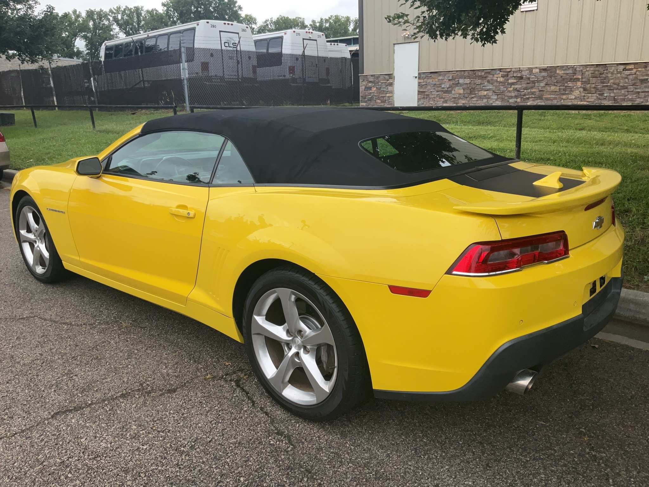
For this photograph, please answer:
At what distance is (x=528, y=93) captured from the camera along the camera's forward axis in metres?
18.7

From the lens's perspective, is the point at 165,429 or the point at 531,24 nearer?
the point at 165,429

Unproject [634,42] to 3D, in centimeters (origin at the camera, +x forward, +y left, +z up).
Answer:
(1670, -973, 629)

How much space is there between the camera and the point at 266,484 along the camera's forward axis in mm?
2211

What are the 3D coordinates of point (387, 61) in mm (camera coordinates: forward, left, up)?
(21125, -2508, 7221)

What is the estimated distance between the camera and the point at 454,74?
19844 millimetres

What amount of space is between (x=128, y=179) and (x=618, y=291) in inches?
117

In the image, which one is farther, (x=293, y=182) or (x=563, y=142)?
(x=563, y=142)

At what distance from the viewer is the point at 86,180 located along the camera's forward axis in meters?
3.82

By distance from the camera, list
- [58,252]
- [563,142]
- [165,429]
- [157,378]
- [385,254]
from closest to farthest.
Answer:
1. [385,254]
2. [165,429]
3. [157,378]
4. [58,252]
5. [563,142]

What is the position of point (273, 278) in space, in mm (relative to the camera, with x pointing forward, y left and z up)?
(2559, 246, -168)

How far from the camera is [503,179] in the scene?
2711mm

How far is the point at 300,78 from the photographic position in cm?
2097

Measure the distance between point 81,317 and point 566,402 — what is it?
3.26 m

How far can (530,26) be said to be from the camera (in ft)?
59.7

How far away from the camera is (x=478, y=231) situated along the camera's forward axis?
80.0 inches

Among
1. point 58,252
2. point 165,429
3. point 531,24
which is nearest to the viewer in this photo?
point 165,429

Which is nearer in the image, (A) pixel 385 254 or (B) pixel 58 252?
(A) pixel 385 254

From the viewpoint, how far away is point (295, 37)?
70.8 feet

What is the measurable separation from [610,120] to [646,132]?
2.20 feet

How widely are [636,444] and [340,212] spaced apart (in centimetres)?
169

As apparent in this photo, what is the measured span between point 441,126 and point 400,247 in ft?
5.51

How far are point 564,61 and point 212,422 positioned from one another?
61.8 feet
